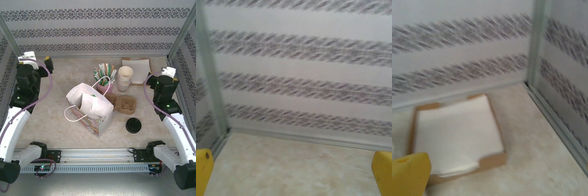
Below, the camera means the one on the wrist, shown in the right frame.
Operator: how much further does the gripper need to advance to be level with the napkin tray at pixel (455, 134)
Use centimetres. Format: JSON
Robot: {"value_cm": 24.9}
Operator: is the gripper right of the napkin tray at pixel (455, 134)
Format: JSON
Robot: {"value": true}
